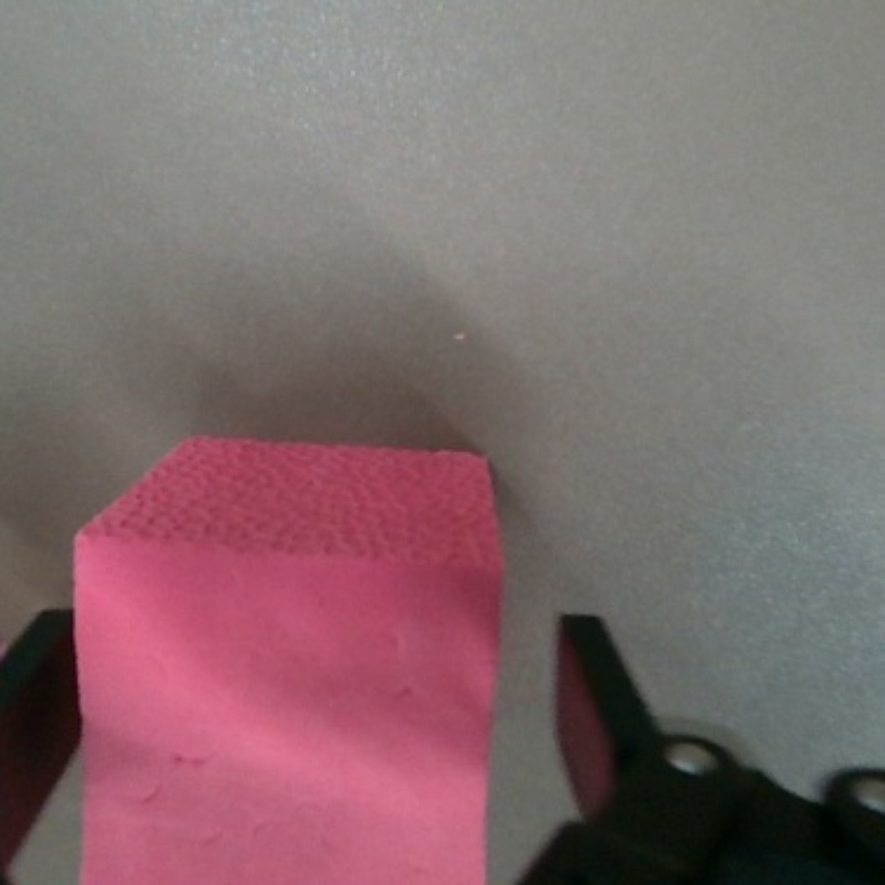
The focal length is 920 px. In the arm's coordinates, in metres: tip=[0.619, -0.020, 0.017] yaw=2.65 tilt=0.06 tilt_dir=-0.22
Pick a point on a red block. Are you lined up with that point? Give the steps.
Red block: pixel (285, 662)
Spot straight below the gripper: (319, 675)
Error right in the image ≈ 0.001 m
Error up in the image ≈ 0.020 m
Image right, in the arm's axes = (cos(yaw), sin(yaw)) = (cos(2.65), sin(2.65)) = (-0.882, 0.472)
Image up, in the arm's axes = (-sin(yaw), cos(yaw)) = (-0.472, -0.882)
Move = error right × image right + error up × image up = 0.001 × (-0.882, 0.472) + 0.020 × (-0.472, -0.882) = (-0.010, -0.017) m
Goal = tip + move = (0.619, -0.020) + (-0.010, -0.017) = (0.609, -0.037) m
Distance to move = √((-0.010)² + (-0.017)²) = 0.01972 m
Lined up (within 0.02 m)? 0.01972 < 0.02, so yes
